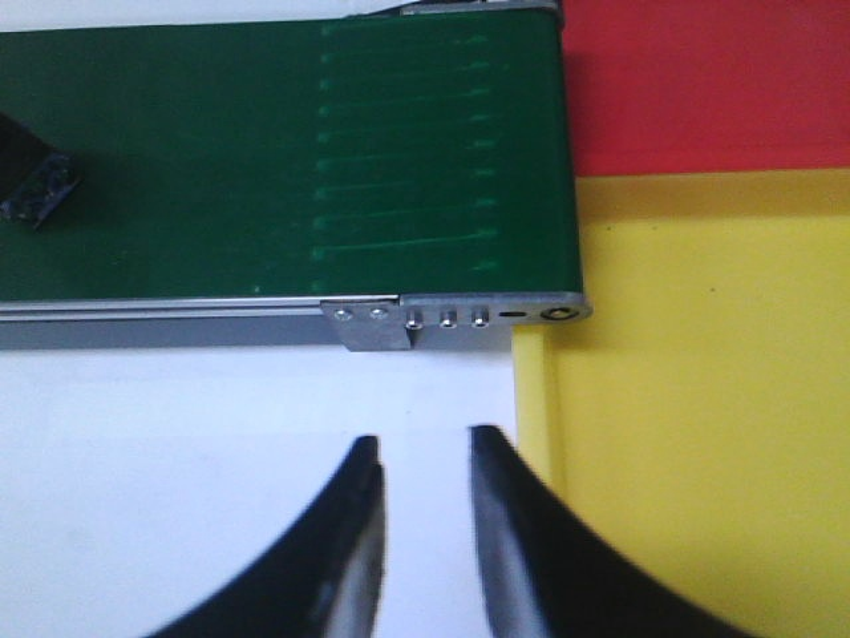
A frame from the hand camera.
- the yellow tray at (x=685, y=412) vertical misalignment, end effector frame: down 8.9 cm
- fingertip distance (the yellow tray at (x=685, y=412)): 23.5 cm
